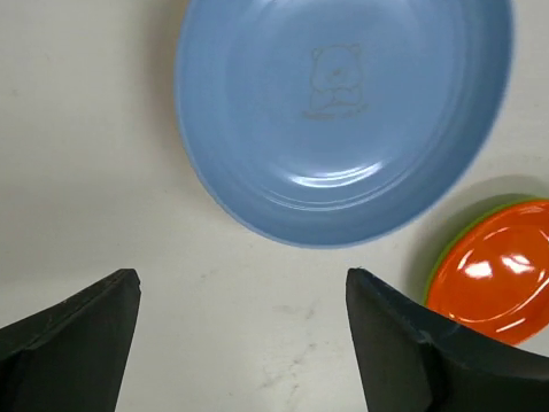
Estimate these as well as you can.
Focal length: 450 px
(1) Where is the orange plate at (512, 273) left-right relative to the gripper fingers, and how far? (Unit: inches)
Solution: Taken left-right from the claw, the orange plate at (512, 273) is located 8.7 inches to the right.
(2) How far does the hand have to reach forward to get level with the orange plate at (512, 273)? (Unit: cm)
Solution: Along the tool axis, the orange plate at (512, 273) sits beyond the tool tip by 12.4 centimeters.
